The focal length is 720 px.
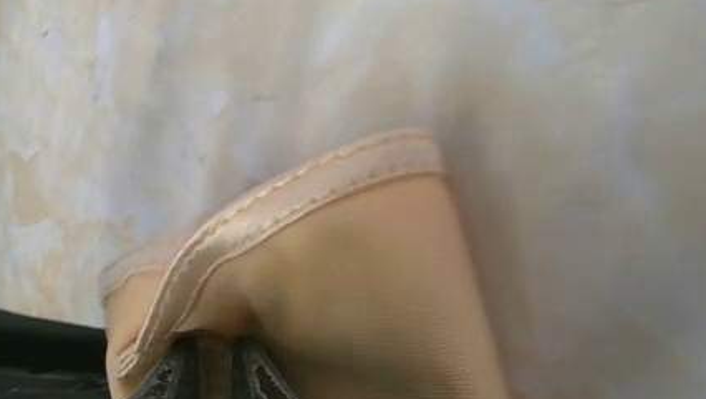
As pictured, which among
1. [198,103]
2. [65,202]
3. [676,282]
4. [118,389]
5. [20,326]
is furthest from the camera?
[65,202]

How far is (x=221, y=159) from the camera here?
0.165 meters

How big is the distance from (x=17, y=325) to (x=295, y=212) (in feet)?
0.252

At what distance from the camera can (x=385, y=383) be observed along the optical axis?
0.116 metres

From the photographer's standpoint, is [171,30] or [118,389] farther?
[171,30]

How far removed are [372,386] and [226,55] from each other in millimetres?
84

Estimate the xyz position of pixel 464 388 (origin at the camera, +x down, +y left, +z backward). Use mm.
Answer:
(29, -17, -111)

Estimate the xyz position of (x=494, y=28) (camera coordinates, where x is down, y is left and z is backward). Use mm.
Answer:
(-26, -21, -115)

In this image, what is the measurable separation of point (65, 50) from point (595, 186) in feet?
0.584

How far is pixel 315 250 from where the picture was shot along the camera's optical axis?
0.383ft

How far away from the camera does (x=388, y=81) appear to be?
13.0cm

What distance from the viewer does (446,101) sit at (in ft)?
0.398

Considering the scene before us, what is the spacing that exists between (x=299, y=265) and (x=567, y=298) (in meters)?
0.041

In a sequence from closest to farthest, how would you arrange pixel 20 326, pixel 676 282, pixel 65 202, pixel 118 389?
pixel 676 282 → pixel 118 389 → pixel 20 326 → pixel 65 202

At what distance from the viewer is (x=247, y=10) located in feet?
0.514

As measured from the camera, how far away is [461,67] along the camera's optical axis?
0.392 ft

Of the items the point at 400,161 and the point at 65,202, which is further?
the point at 65,202

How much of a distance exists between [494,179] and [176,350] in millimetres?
62

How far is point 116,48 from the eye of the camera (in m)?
0.199

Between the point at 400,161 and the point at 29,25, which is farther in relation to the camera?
the point at 29,25

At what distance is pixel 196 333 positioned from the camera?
0.419 feet

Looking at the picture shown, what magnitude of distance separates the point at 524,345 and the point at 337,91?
0.189 ft

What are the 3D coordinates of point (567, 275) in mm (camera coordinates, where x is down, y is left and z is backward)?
(11, -30, -107)
